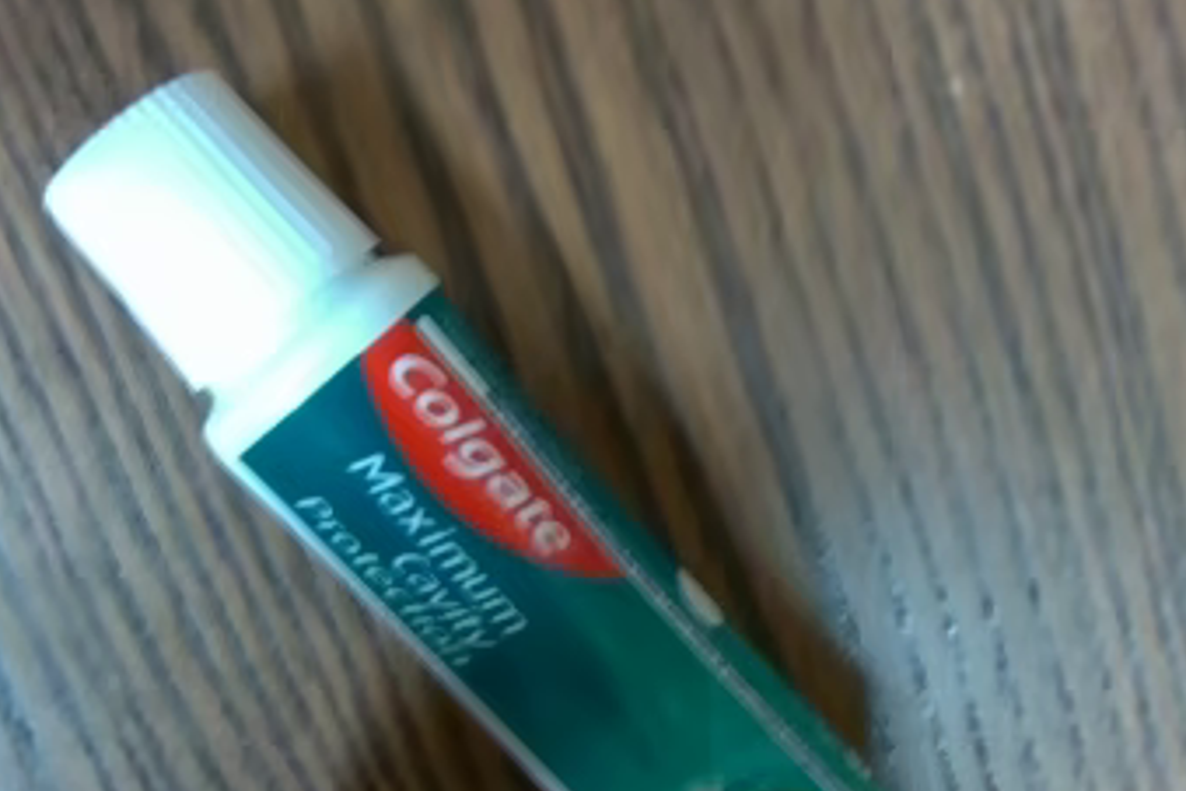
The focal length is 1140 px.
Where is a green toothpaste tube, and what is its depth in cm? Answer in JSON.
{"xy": [376, 432], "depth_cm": 8.8}
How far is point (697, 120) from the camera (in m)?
0.111
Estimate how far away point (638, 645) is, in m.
0.098
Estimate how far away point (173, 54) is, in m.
0.101
